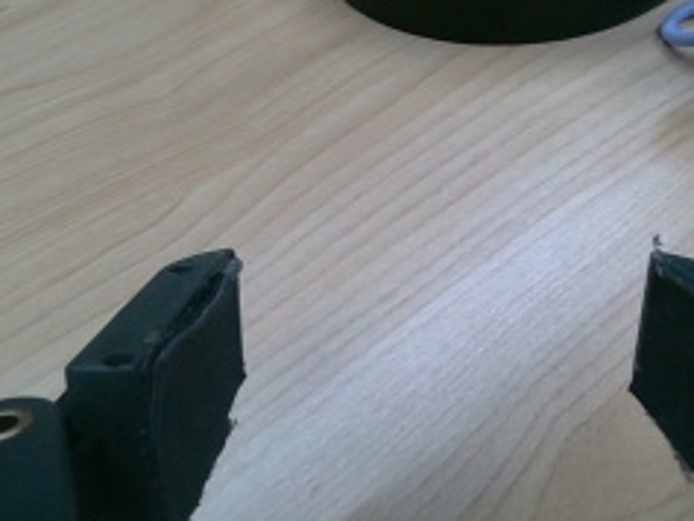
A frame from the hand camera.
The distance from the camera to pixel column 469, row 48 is 0.212 metres.
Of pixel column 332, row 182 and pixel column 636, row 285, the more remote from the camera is pixel column 332, row 182.
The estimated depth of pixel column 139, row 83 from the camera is 0.225 metres.
